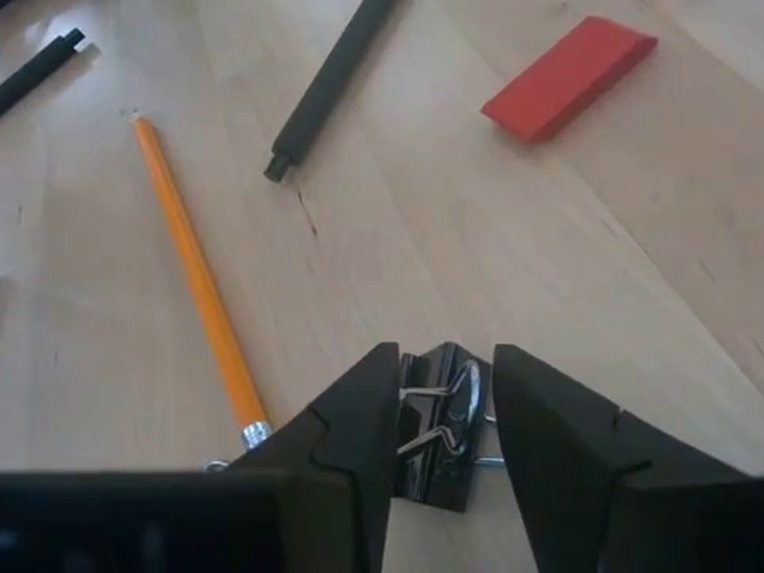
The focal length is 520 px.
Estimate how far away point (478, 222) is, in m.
0.14
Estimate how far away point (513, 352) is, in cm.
9.9
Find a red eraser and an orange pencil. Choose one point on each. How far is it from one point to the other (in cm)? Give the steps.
Red eraser: pixel (599, 53), depth: about 14.6 cm
Orange pencil: pixel (244, 400), depth: about 13.5 cm
Gap across the image: about 13.6 cm
Depth gap = 14.6 - 13.5 = 1.1 cm
Straight-line distance = sqrt(gap across the image^2 + depth gap^2) = sqrt(13.6^2 + 1.1^2) = 13.6 cm
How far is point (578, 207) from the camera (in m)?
0.13
